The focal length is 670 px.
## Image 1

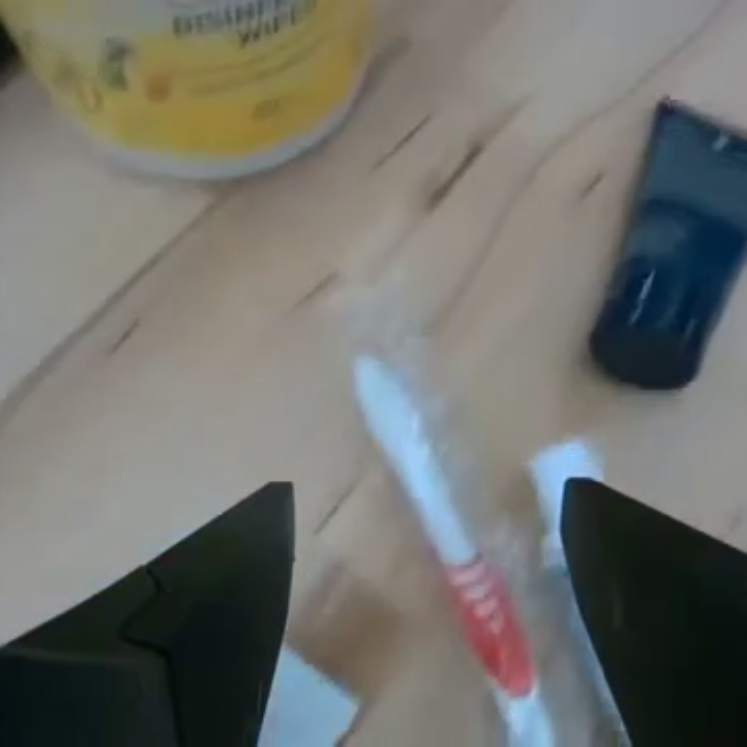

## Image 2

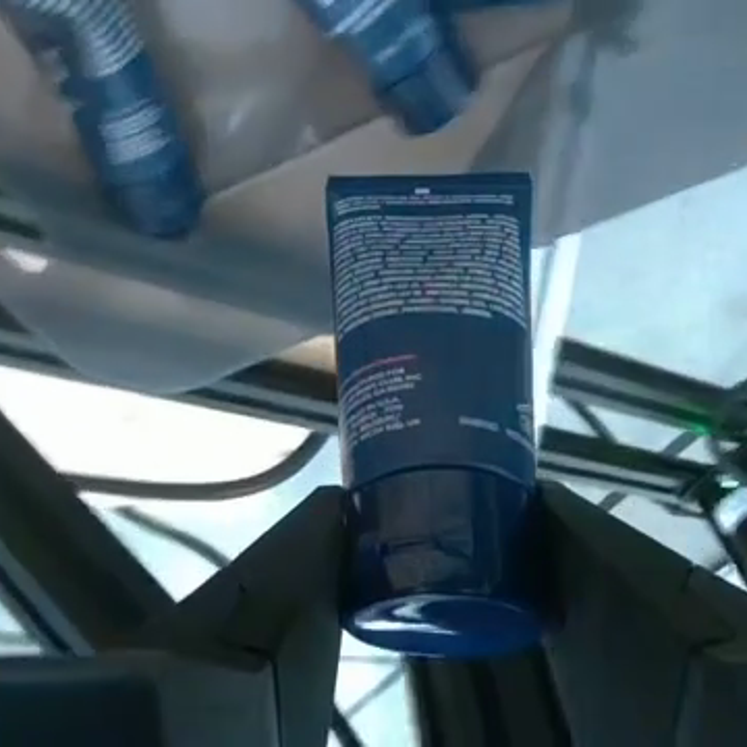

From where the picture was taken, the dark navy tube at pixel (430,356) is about 10.1cm away.
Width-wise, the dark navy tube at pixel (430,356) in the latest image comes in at 2.9cm.
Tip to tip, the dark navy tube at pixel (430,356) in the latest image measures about 7.6cm.
